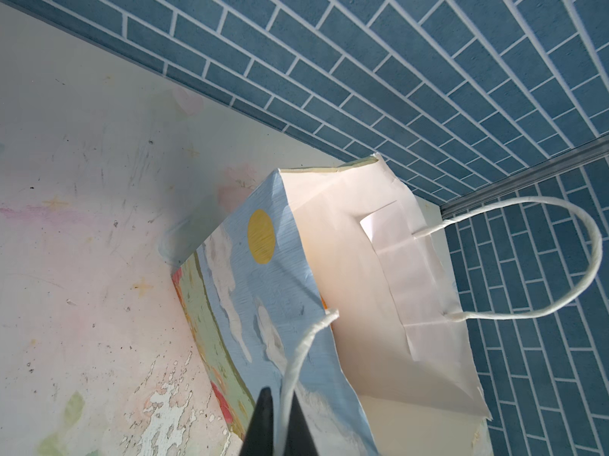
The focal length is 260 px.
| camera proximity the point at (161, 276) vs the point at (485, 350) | The point at (161, 276) |
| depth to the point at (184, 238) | 14 in |
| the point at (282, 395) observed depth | 3 in |
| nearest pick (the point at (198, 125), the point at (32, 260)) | The point at (32, 260) |
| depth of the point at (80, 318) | 10 in |
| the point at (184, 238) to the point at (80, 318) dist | 6 in |
